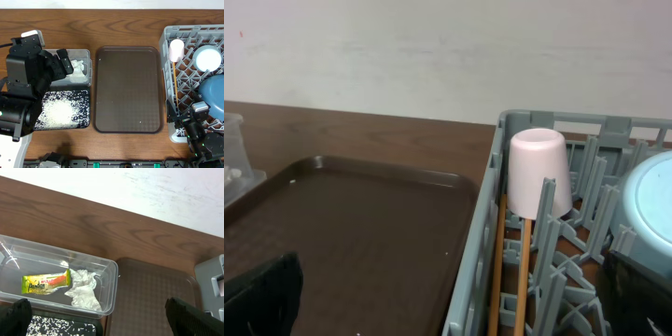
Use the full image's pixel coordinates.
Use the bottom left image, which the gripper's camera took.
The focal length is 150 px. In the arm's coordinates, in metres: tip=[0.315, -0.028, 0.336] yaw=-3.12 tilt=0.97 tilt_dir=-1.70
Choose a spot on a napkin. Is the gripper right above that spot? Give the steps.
Napkin: pixel (82, 290)
Where the gripper would land: (68, 326)
Gap right in the image ≈ 0.027 m
Gap up in the image ≈ 0.086 m
Image right, in the arm's axes = (cos(yaw), sin(yaw)) = (cos(-3.12), sin(-3.12)) = (-1.000, -0.022)
Image up, in the arm's axes = (-sin(yaw), cos(yaw)) = (0.022, -1.000)
Move = gap right × image right + gap up × image up = 0.027 × (-1.000, -0.022) + 0.086 × (0.022, -1.000) = (-0.025, -0.087) m
Target = tip + move = (0.315, -0.028) + (-0.025, -0.087) = (0.290, -0.115) m
Length of the move = √((-0.025)² + (-0.087)²) = 0.091 m
Lined up (within 0.02 m)? 0.091 ≥ 0.02, so no
